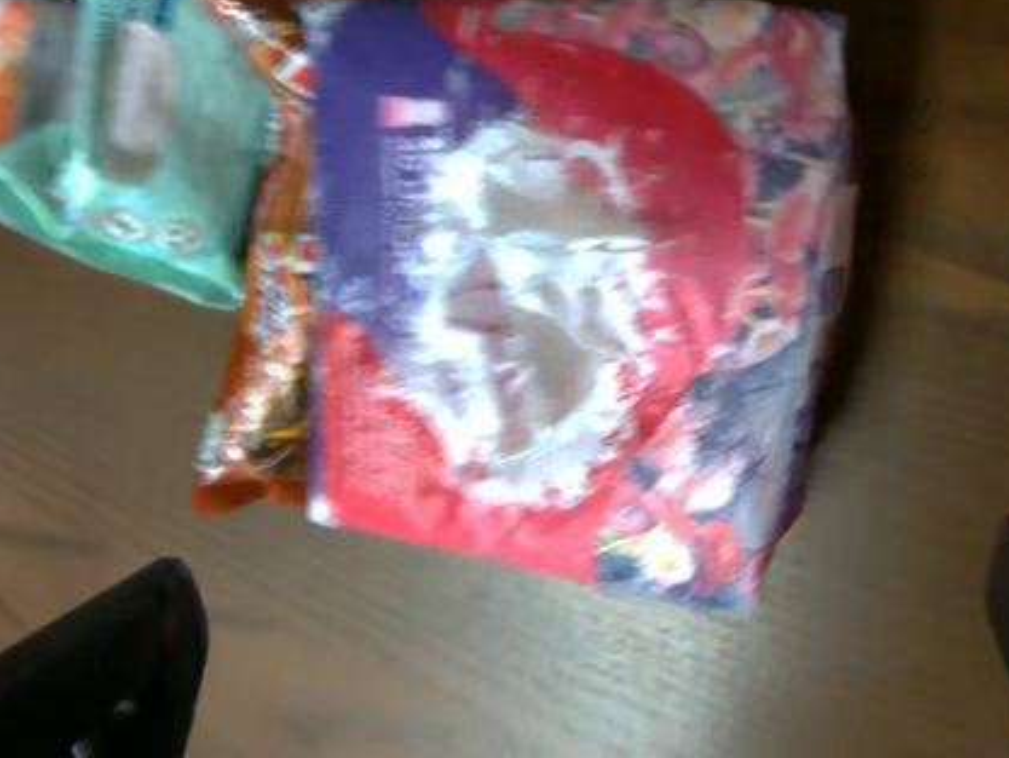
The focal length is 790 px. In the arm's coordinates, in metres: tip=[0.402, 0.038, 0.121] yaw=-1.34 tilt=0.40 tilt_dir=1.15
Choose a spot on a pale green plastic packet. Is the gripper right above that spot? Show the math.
Pale green plastic packet: pixel (124, 185)
Going straight down, the gripper lands at: (685, 425)
Error right in the picture ≈ -0.160 m
Error up in the picture ≈ 0.048 m
Picture right, in the arm's axes = (cos(yaw), sin(yaw)) = (cos(-1.34), sin(-1.34)) = (0.229, -0.973)
Picture up, in the arm's axes = (-sin(yaw), cos(yaw)) = (0.973, 0.229)
Move = error right × picture right + error up × picture up = -0.160 × (0.229, -0.973) + 0.048 × (0.973, 0.229) = (0.010, 0.167) m
Goal = tip + move = (0.402, 0.038) + (0.010, 0.167) = (0.412, 0.205) m
Distance to move = √(0.010² + 0.167²) = 0.167 m
Lined up (within 0.02 m)? 0.167 ≥ 0.02, so no
